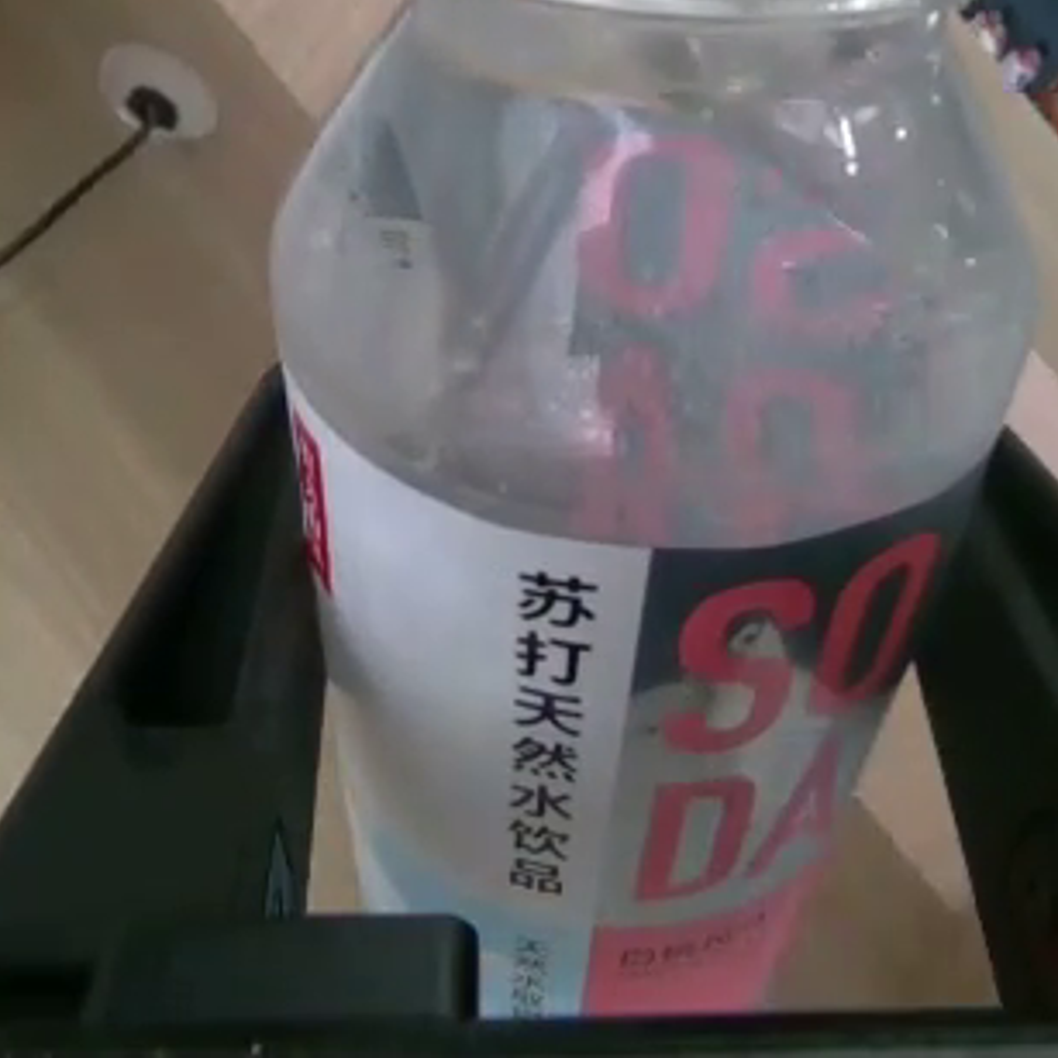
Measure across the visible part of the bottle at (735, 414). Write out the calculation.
Actual size ≈ 5.4 cm
Edge pixels: (290, 393), (999, 428)
Apparent size = √((999 - 290)² + (428 - 393)²) = 710 px
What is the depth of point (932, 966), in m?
0.539
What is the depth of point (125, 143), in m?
0.498
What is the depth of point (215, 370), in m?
0.465
